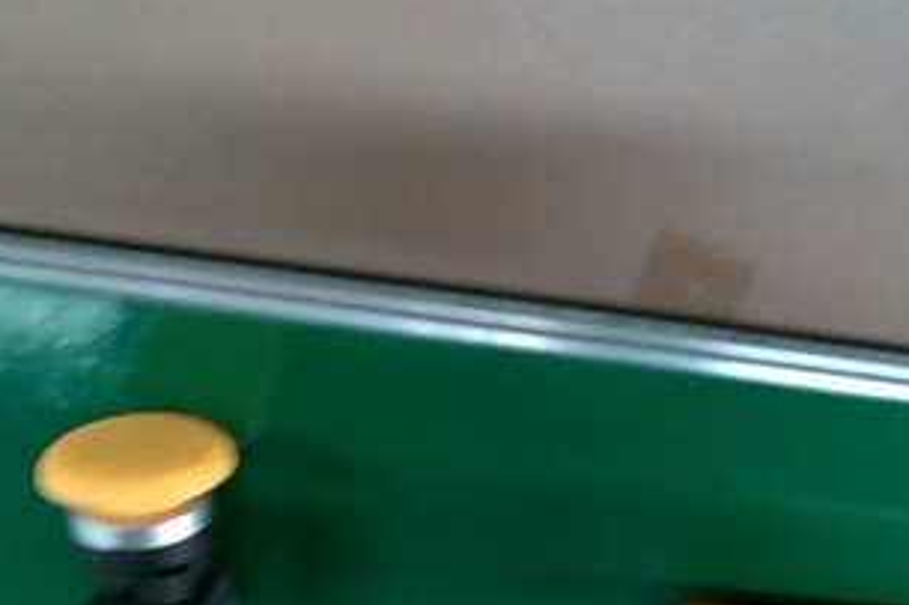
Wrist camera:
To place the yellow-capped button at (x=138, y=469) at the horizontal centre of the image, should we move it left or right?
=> Right
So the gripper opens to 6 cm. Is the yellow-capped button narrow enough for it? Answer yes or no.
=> Yes
